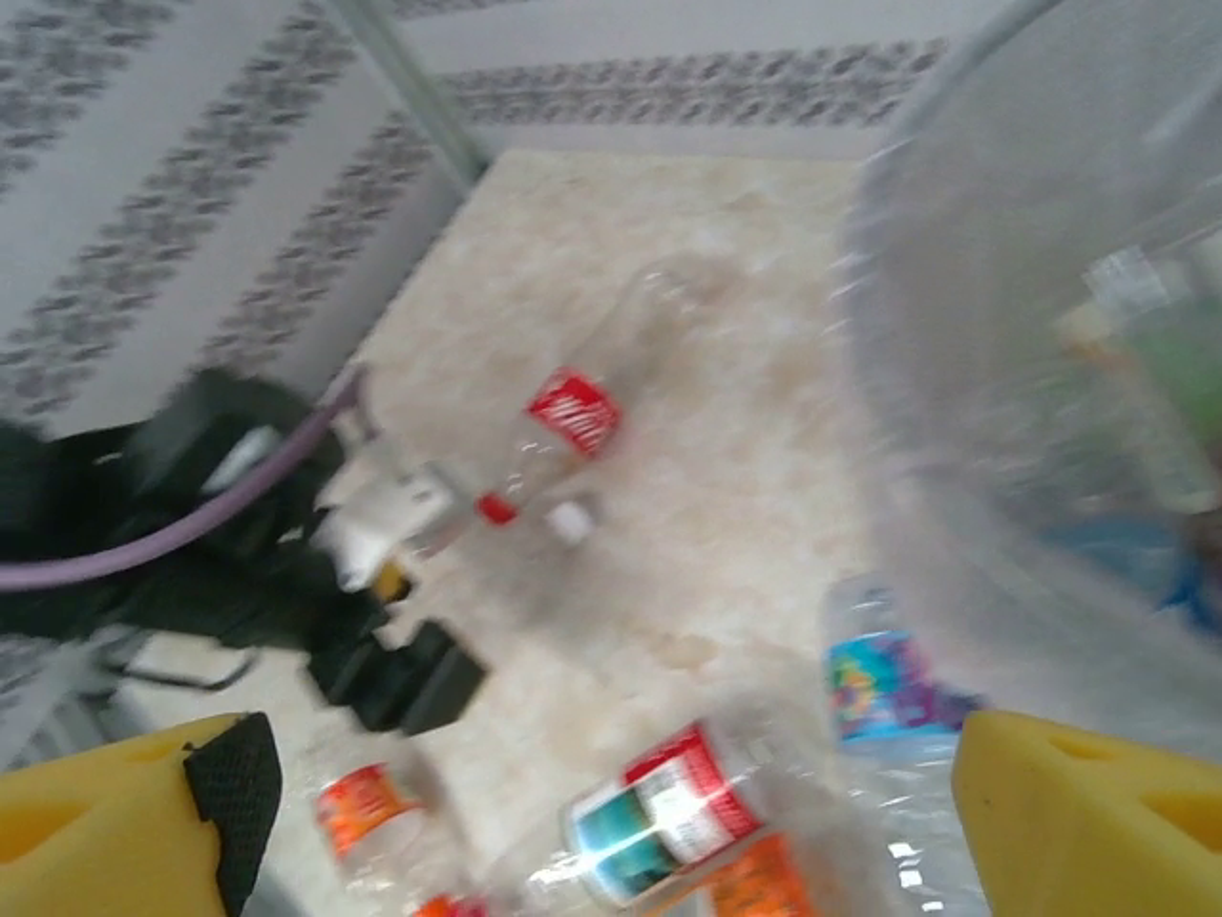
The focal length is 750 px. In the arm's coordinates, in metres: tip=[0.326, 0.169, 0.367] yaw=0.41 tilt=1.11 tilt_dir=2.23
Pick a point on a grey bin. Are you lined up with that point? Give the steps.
Grey bin: at (1072, 125)
Where the gripper would land if lowered straight down: (932, 914)
Error right in the image ≈ 0.123 m
Error up in the image ≈ 0.221 m
Image right, in the arm's axes = (cos(yaw), sin(yaw)) = (cos(0.41), sin(0.41)) = (0.917, 0.399)
Image up, in the arm's axes = (-sin(yaw), cos(yaw)) = (-0.399, 0.917)
Move = error right * image right + error up * image up = 0.123 * (0.917, 0.399) + 0.221 * (-0.399, 0.917) = (0.025, 0.252) m
Goal = tip + move = (0.326, 0.169) + (0.025, 0.252) = (0.351, 0.421) m
Length of the move = sqrt(0.025^2 + 0.252^2) = 0.253 m
Lined up (within 0.02 m)? 0.253 >= 0.02, so no
